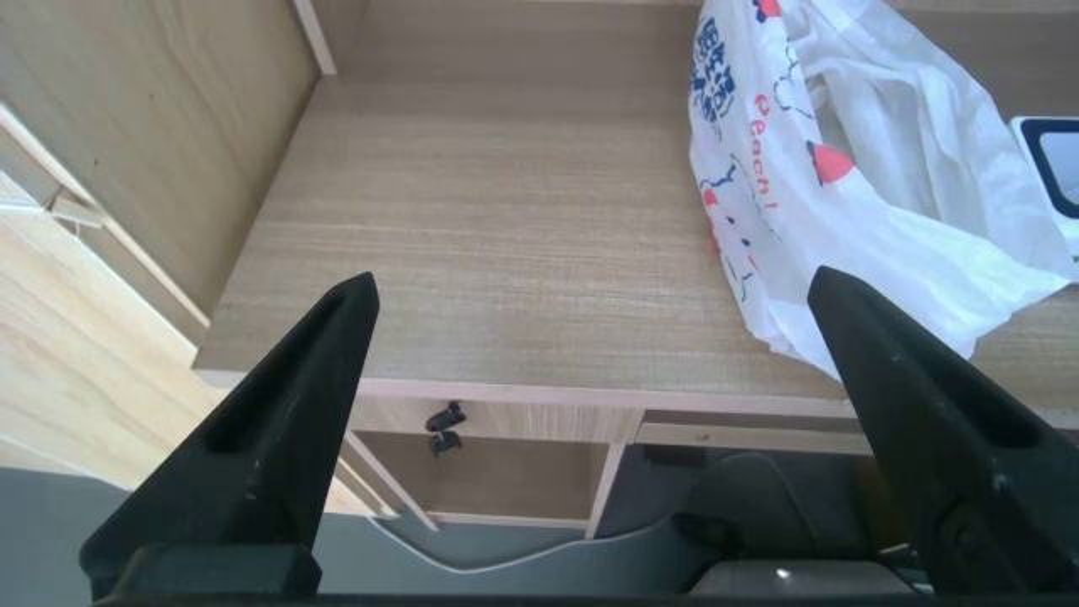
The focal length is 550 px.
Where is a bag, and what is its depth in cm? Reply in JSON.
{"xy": [842, 186], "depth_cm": 29.8}
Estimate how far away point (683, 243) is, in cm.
43.1
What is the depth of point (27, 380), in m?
0.528
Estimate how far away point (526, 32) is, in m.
0.572
